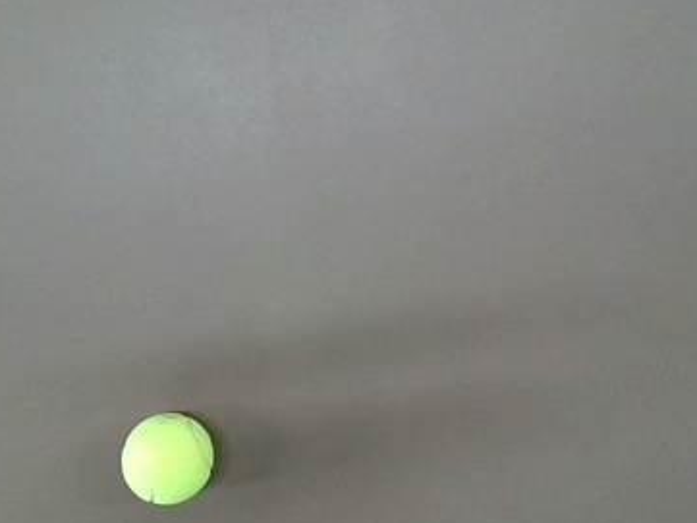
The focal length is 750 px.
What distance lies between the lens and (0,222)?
0.556 metres

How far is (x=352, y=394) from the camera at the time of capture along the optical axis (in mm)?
584

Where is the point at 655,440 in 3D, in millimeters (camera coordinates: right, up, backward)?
(244, -144, -600)

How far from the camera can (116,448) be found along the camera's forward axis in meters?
0.579

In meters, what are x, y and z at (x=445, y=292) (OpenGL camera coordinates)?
(0.074, -0.024, -0.579)

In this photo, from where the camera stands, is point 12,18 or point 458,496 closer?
point 12,18

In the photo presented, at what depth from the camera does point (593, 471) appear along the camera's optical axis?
0.599 metres

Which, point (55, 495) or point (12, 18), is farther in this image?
point (55, 495)

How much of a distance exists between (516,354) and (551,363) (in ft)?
0.095

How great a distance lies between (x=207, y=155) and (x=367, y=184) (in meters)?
0.122

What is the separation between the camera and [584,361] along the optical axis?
59.0 cm

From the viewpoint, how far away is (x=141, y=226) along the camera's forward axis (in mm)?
562

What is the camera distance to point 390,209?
571 mm

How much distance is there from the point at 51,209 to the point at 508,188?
0.346 meters

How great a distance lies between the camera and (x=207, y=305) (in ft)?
1.873

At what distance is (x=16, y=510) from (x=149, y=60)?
367 mm

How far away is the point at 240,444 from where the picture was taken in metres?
0.584

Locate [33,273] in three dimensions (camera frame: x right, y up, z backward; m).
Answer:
(-0.240, -0.009, -0.561)

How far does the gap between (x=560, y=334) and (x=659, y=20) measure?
24.7 centimetres

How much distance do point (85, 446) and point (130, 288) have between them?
132 mm

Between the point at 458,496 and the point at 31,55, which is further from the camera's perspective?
the point at 458,496
